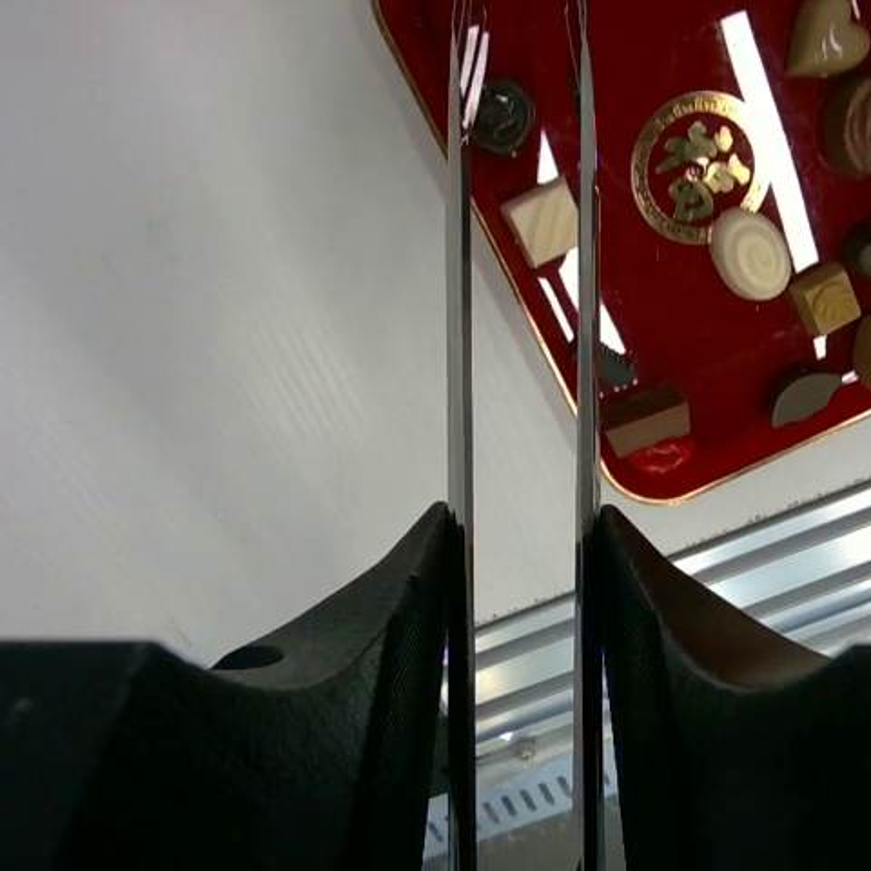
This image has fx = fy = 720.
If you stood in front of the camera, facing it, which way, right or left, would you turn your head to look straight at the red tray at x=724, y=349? left
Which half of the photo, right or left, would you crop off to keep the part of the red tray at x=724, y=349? left
